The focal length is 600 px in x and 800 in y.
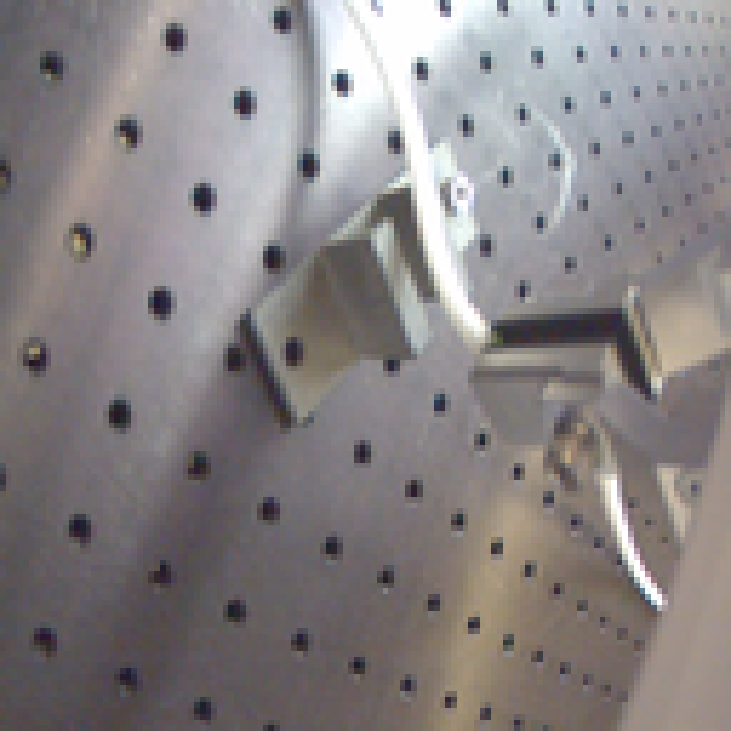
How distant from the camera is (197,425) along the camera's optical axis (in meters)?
0.159

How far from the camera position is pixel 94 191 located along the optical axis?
13.9cm

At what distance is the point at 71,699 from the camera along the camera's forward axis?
139 mm

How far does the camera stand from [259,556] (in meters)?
0.171

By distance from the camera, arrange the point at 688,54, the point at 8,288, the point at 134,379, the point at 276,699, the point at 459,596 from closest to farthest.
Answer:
the point at 8,288 < the point at 134,379 < the point at 276,699 < the point at 459,596 < the point at 688,54

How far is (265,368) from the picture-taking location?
170 mm

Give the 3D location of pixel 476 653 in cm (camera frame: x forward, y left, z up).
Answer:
(22.9, -4.3, -8.6)

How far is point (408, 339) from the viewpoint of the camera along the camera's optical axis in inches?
6.44

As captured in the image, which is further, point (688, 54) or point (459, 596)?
point (688, 54)

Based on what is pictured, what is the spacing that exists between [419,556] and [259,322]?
88 mm

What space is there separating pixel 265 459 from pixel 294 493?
1.3cm

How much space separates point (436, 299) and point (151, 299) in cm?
8.5

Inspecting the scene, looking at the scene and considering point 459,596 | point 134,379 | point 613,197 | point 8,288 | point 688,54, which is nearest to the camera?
point 8,288

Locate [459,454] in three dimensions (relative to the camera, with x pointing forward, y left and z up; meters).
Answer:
(0.217, -0.032, -0.023)

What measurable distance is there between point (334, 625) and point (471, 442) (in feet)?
0.238

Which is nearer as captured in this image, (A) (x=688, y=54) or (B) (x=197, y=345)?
(B) (x=197, y=345)

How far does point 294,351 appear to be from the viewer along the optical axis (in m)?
0.180

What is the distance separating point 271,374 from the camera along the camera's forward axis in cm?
16.9

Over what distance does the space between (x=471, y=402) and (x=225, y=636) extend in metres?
0.108

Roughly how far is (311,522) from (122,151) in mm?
100

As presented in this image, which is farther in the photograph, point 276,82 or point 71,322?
point 276,82

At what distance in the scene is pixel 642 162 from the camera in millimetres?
291

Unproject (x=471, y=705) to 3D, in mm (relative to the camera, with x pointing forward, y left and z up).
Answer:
(229, -41, -103)
